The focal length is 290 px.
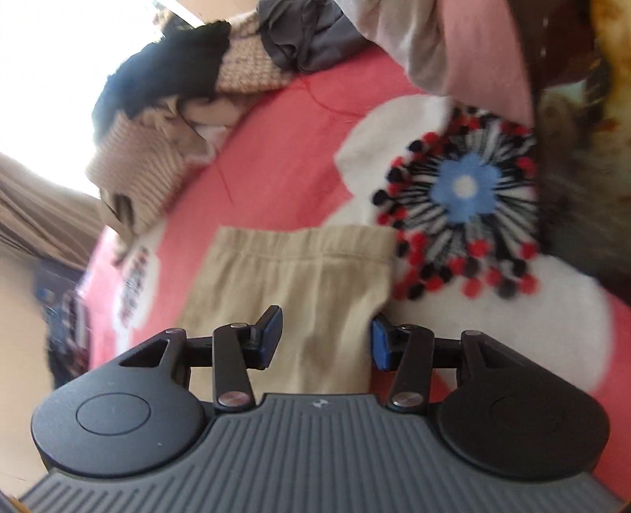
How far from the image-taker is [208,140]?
0.375 meters

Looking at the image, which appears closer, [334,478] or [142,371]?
[334,478]

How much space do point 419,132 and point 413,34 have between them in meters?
0.075

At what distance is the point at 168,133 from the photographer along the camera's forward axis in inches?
13.89

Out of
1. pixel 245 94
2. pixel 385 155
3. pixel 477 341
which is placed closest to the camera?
pixel 477 341

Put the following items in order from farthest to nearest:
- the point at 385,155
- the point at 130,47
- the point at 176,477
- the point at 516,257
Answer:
1. the point at 130,47
2. the point at 385,155
3. the point at 516,257
4. the point at 176,477

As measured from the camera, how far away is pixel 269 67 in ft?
1.135

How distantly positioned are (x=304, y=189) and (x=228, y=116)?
22.1 centimetres

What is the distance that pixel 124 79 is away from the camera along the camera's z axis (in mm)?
319

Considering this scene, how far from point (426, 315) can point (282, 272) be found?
8.9 centimetres

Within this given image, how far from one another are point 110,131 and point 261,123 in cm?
24.6

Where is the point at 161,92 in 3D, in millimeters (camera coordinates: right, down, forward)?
(-222, -219, 326)

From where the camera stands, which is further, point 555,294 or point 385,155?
point 385,155

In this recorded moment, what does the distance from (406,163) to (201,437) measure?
0.178 metres

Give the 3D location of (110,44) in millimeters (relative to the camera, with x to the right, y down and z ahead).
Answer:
(-1638, -1595, 1409)

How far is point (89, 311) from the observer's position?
565 mm

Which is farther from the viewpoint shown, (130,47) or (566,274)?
(130,47)

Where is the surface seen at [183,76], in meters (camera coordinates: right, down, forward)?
(-0.190, -0.240, 0.325)

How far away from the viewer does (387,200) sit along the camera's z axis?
0.177 m

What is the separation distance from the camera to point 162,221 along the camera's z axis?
0.419 meters

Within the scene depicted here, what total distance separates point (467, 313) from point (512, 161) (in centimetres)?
8.6

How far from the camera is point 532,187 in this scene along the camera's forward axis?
0.393 ft

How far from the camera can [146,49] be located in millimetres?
333
